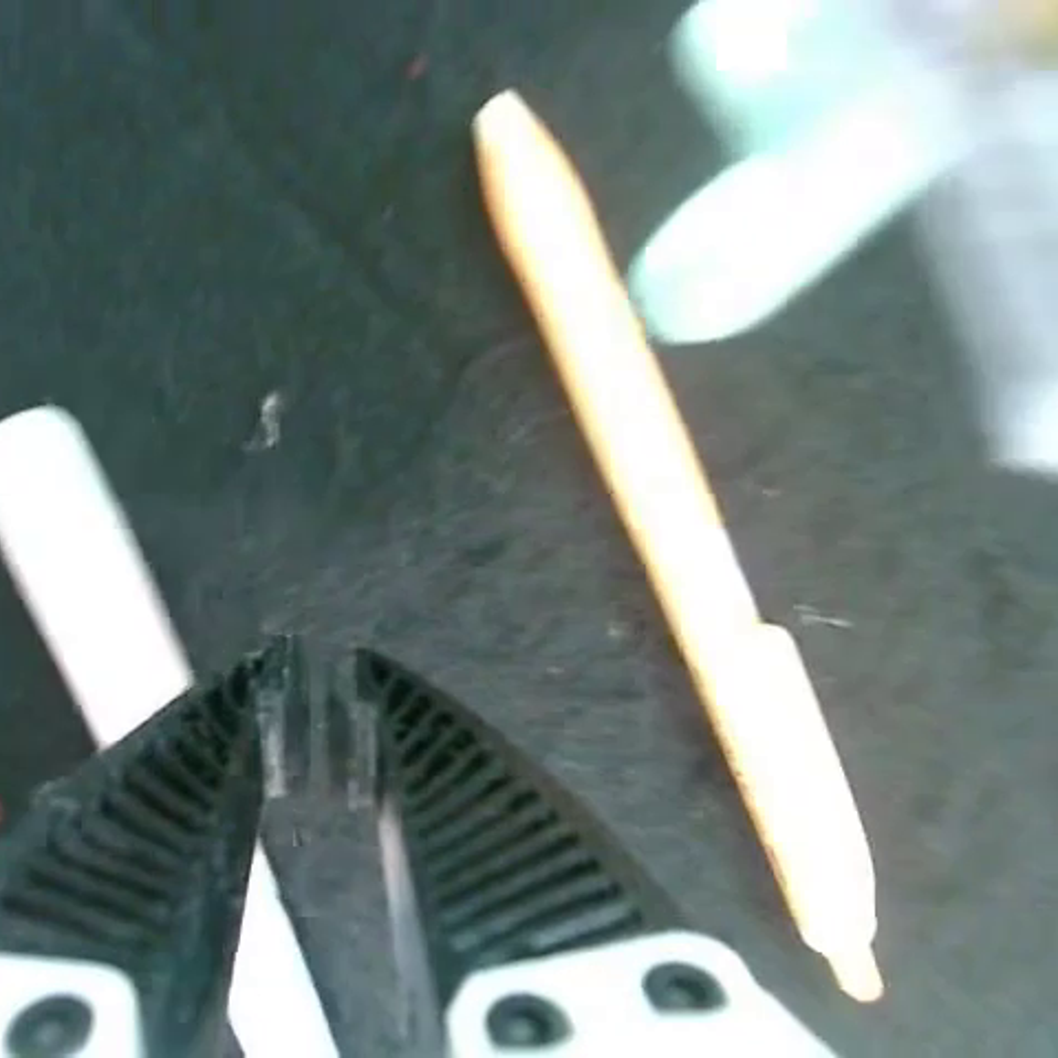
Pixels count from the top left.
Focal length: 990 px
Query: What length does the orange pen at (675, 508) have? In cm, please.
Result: 16.2
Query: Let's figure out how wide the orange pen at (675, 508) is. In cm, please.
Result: 1.5
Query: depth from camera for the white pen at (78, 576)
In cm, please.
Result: 15.2
